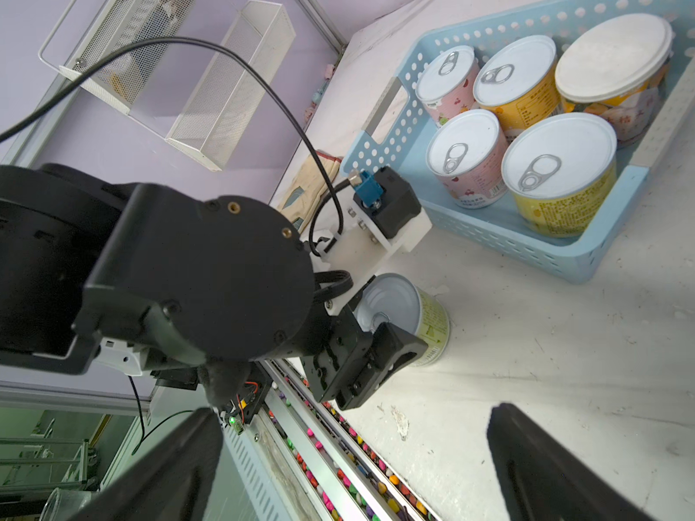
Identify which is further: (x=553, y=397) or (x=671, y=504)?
(x=553, y=397)

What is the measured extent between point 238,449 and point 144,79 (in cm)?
58.6

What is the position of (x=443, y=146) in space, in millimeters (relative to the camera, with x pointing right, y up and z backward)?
(104, 115, -310)

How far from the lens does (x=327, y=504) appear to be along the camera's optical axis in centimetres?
32.3

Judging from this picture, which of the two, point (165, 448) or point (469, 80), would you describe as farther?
point (469, 80)

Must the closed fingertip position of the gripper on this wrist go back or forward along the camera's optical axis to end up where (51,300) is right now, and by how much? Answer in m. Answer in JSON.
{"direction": "forward", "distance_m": 0.026}

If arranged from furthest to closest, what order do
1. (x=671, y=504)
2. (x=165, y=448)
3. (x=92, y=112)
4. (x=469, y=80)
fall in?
(x=92, y=112) > (x=469, y=80) > (x=671, y=504) > (x=165, y=448)

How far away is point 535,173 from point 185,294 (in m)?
0.258

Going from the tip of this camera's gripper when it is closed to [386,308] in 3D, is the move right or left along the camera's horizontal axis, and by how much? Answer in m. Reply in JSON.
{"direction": "right", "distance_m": 0.036}

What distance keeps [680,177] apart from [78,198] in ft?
1.275

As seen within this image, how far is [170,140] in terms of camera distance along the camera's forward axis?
58.2 centimetres

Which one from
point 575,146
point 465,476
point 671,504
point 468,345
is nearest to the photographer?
point 671,504

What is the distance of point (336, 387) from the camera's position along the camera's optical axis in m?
0.205

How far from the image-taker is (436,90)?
0.351 m

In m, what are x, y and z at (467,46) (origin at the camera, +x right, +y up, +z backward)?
(0.144, 0.240, -0.343)

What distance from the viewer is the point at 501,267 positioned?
28.7 cm

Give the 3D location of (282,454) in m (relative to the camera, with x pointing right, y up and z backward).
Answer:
(-0.084, -0.236, -0.388)

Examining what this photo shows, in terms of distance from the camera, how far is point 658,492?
0.177 meters

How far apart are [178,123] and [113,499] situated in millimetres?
716

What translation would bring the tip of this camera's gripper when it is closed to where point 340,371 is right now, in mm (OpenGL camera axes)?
(-6, -19, -98)

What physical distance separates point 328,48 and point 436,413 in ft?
2.927

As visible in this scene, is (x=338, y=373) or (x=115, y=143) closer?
(x=338, y=373)

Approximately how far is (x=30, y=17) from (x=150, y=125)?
0.209 m

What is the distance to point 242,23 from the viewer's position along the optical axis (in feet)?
2.112

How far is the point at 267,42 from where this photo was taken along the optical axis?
573 millimetres

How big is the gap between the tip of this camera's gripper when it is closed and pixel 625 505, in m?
0.065

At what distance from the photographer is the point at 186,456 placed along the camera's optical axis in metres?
0.081
